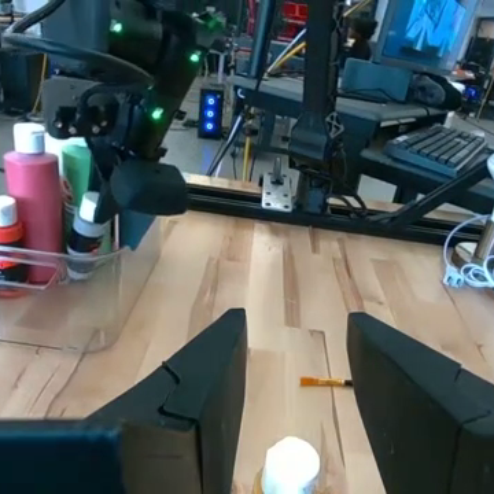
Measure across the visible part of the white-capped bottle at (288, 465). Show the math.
True span ≈ 2.8 cm
Opposite edges: (264, 465), (320, 465)
Span in pixels = 320 − 264 = 56 px
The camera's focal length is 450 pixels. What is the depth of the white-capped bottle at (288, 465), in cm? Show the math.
Depth = focal length × true span ÷ span in pixels = 450 × 2.8 ÷ 56 = 22.5 cm
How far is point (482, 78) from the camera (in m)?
4.50
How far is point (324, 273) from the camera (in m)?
0.60
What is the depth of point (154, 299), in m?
0.49
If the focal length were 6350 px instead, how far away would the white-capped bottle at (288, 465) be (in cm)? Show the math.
Depth = focal length × true span ÷ span in pixels = 6350 × 2.8 ÷ 56 = 317.5 cm
